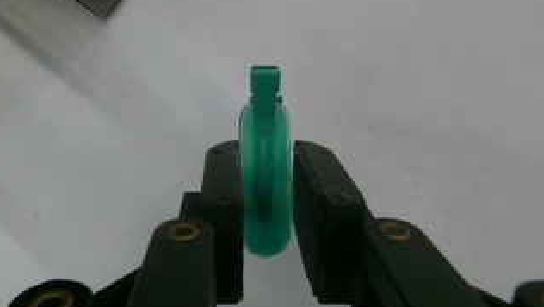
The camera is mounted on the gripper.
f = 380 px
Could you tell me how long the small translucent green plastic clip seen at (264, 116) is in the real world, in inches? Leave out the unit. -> 2
